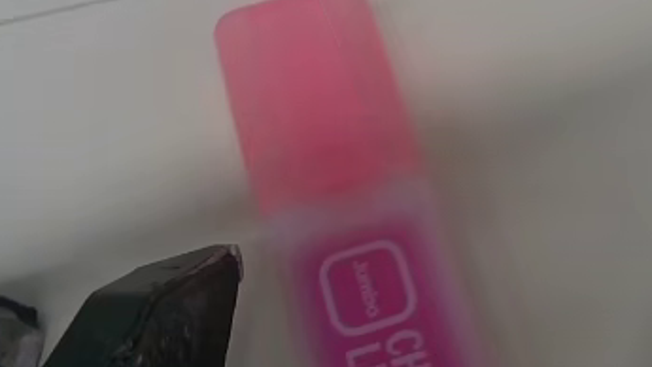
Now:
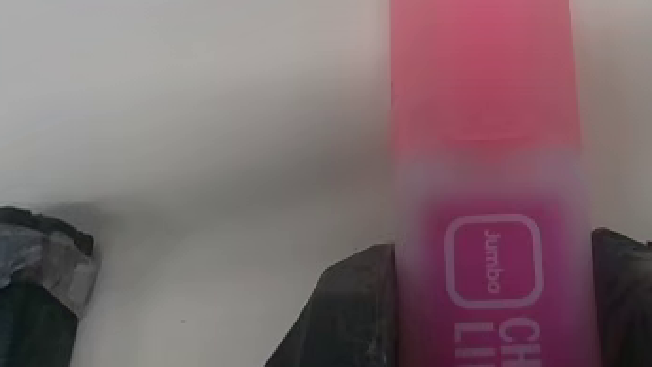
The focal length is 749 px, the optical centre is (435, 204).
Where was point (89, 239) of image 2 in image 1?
[32, 311]
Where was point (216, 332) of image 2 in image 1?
out of view
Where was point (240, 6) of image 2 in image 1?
[149, 83]
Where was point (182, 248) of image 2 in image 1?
hidden
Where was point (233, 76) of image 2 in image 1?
[149, 147]
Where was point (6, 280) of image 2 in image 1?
out of view
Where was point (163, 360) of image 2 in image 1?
out of view
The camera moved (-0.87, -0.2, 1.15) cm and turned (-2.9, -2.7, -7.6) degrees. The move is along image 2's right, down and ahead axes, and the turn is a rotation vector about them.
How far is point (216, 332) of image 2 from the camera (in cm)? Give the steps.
In image 1: out of view, so can't triangulate
Depth ≈ 10.0 cm
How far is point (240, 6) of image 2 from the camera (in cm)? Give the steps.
In image 1: (149, 83)
Lens distortion: small
Without the rotation = (149, 83) rotated by (2.9, 2.7, 7.6) degrees = (207, 12)
Disparity in x = 207 - 240 = -33 px
Pixels from centre = 207 - 435 = -228 px
Depth = (focal length * move right - pixels from centre * move ahead) / disparity = (749 * (-0.87) - (-228) * 1.15) / (-33) = (-651.63 - (-262.2)) / (-33) = -389.43 / (-33) = 11.8 cm
